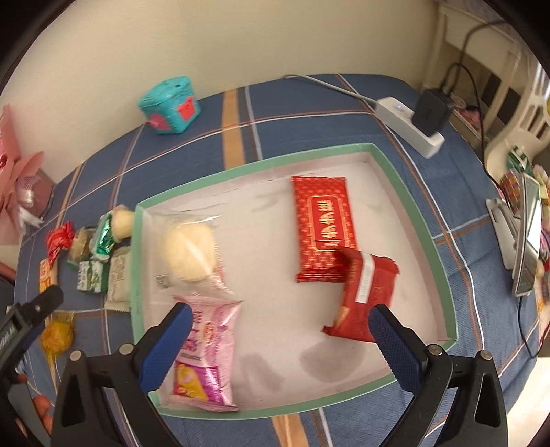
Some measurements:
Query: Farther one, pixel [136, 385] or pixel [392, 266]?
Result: Pixel [392, 266]
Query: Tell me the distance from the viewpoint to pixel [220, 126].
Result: 0.282 meters
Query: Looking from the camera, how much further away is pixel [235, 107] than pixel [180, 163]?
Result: 0.042 meters
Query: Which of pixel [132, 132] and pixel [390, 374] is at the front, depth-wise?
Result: Pixel [390, 374]
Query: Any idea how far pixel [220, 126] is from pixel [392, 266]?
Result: 0.298 meters
